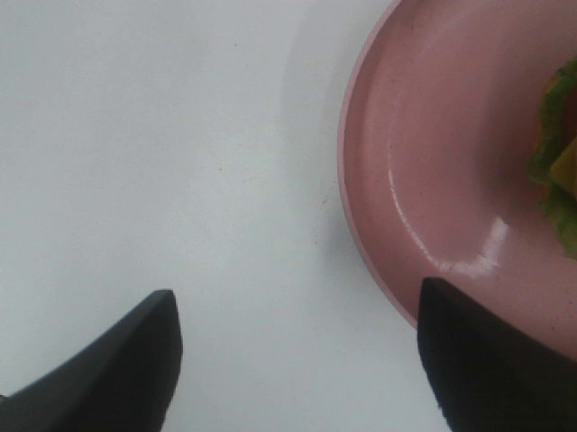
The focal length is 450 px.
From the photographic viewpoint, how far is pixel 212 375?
0.829 ft

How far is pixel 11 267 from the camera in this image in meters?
0.268

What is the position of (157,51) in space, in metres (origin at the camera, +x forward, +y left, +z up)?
(0.249, 0.072, 0.081)

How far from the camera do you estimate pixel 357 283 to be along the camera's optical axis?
0.238 metres

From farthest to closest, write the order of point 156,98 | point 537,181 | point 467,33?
point 156,98 → point 467,33 → point 537,181

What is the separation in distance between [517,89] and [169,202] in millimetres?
187

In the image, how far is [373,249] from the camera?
217mm

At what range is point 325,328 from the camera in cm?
24.1

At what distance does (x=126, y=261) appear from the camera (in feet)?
0.843

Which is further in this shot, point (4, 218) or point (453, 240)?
point (4, 218)

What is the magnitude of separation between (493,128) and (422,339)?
0.463ft

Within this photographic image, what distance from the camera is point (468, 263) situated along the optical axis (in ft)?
0.737

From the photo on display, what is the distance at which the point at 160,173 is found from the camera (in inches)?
9.89

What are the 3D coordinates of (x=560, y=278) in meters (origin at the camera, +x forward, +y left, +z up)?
(0.215, -0.128, -0.038)

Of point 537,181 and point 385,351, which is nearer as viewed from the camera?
point 537,181

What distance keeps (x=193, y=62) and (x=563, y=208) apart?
19.1 centimetres

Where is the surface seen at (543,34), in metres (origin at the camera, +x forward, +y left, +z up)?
(0.214, -0.120, 0.078)

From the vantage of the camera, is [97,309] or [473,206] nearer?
[473,206]

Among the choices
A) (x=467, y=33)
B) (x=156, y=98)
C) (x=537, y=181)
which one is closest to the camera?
(x=537, y=181)

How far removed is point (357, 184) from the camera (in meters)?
0.220

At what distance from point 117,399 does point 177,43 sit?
0.678 ft

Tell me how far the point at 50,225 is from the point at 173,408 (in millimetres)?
126
